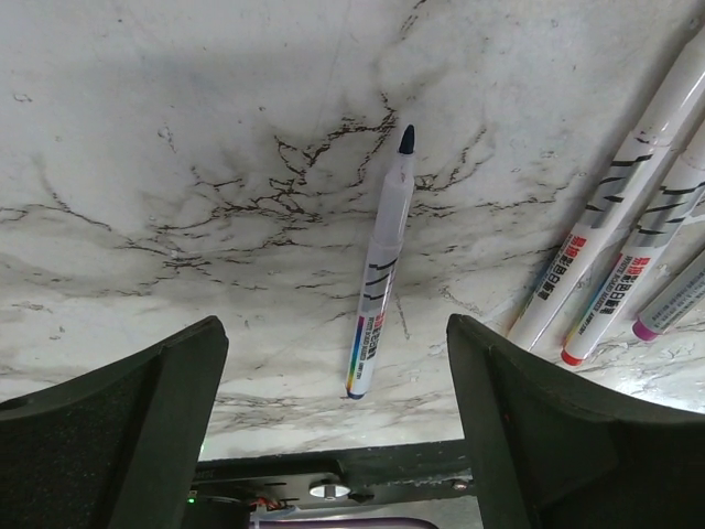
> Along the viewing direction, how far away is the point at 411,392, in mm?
The depth is 217 mm.
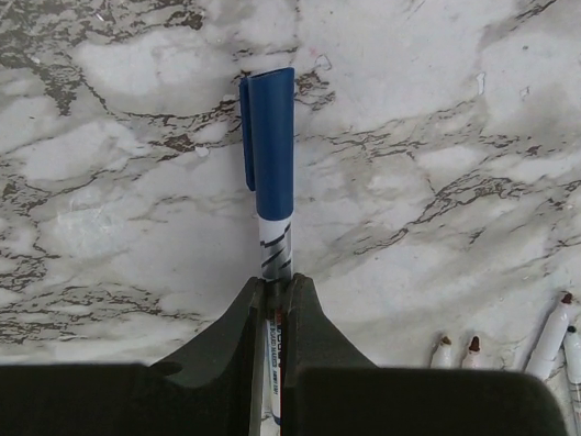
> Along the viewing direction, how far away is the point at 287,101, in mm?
The depth is 114 mm.
